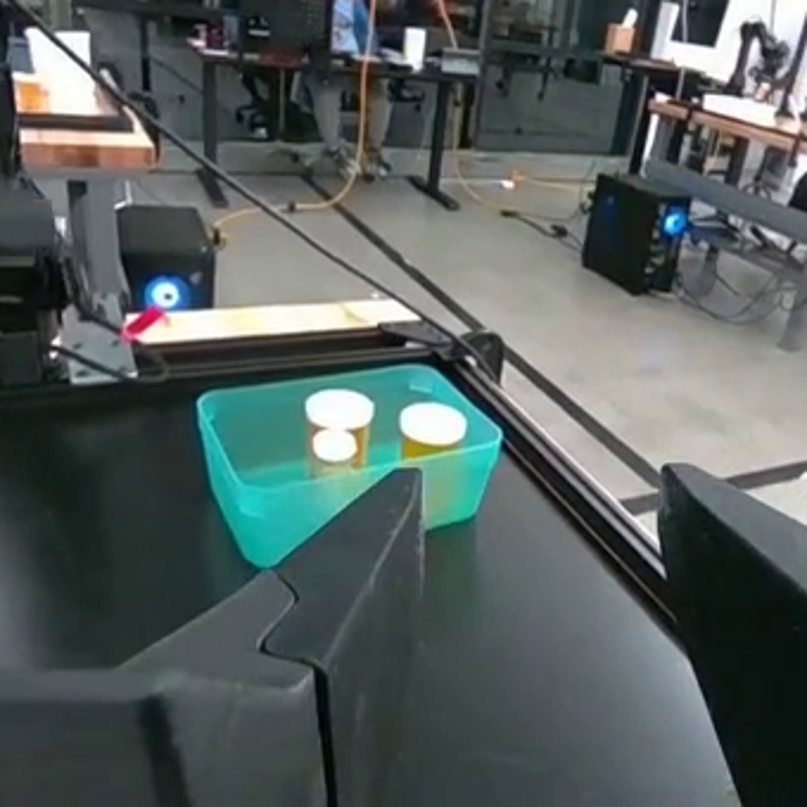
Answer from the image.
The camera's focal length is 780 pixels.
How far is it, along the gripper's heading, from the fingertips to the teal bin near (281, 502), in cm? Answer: 30.3 cm ahead.
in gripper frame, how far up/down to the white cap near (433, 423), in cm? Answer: Move 16.5 cm down.
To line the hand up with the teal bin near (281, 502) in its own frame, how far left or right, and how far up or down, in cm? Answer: Move 13.0 cm to the left and 17.4 cm down.
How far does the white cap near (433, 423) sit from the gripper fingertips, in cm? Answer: 42.9 cm, roughly.
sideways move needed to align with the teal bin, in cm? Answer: Just about 13.0 cm to the left.
